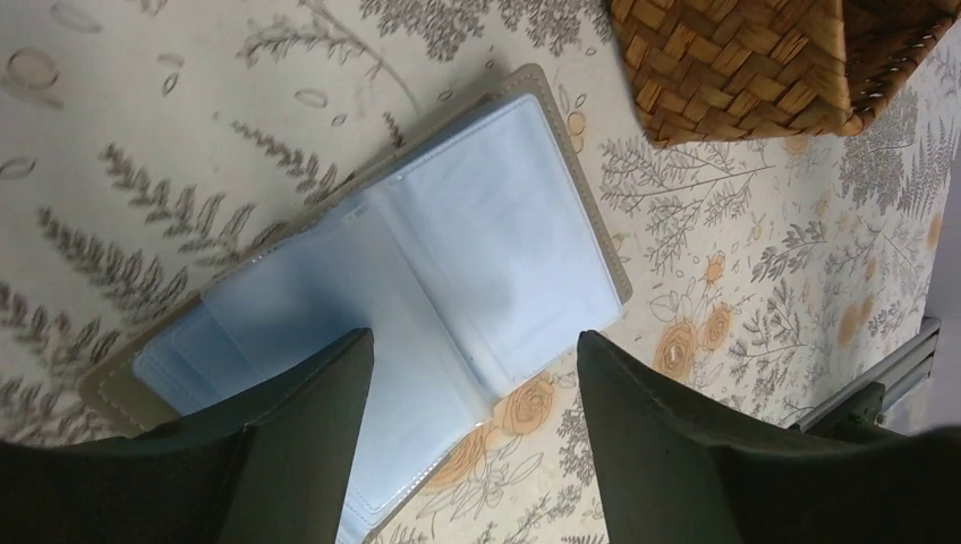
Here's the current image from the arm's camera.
Depth to the basket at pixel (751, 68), please. Answer in cm.
=> 16.6 centimeters
is the basket more right than the gripper fingers
Write 1 for yes and 0 for no.
=> 1
